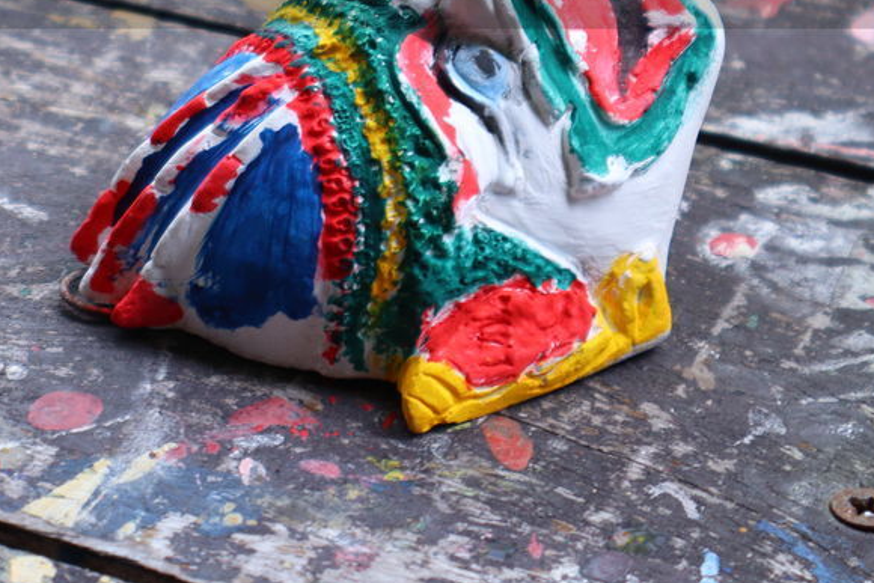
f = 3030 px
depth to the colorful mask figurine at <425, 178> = 36 centimetres
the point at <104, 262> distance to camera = 37 centimetres
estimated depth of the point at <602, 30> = 37 centimetres
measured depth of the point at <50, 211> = 39 centimetres
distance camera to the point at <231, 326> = 36 centimetres
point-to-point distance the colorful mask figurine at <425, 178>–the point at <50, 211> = 6 centimetres
